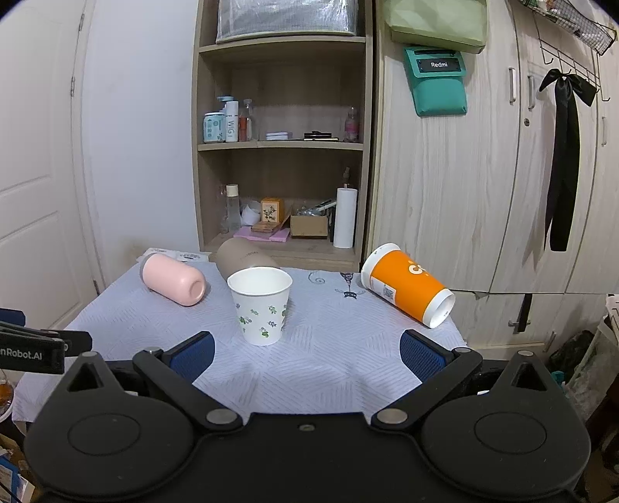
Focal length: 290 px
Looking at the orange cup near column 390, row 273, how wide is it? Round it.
about 3 inches

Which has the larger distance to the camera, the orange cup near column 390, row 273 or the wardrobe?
the wardrobe

